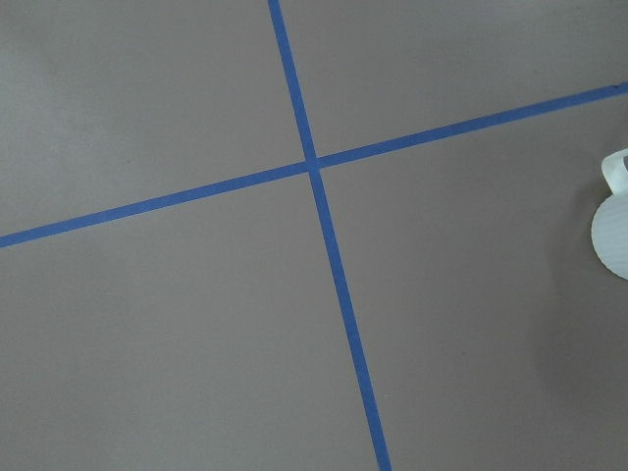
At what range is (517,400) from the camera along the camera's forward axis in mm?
368

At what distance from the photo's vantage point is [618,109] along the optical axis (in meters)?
0.387

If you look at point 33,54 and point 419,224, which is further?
point 33,54

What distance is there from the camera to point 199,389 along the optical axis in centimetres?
38.4

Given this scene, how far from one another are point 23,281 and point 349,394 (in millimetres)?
303

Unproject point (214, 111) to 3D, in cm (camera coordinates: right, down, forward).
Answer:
(-9.0, -11.4, 41.0)

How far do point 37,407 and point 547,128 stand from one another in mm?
498

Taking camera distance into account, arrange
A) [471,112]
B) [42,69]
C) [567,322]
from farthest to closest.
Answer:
[42,69], [471,112], [567,322]

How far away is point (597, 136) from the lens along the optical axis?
38.6 centimetres

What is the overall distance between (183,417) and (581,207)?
0.376m

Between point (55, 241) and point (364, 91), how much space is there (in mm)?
305

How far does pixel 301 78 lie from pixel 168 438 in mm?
331

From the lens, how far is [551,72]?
0.394 m

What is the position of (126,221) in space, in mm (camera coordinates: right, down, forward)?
(-167, -15, 404)

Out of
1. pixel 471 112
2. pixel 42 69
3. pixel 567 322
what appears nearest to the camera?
pixel 567 322

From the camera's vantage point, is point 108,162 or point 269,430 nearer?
point 269,430

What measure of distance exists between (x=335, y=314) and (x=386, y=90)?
201mm

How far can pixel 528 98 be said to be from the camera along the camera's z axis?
393mm

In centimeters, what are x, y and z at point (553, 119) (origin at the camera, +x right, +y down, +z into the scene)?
(20.5, -10.2, 39.0)

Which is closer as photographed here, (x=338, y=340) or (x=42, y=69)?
(x=338, y=340)

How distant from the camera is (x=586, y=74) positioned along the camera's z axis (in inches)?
15.44

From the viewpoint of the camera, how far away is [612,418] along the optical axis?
0.361 metres

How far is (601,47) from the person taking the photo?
0.394 metres
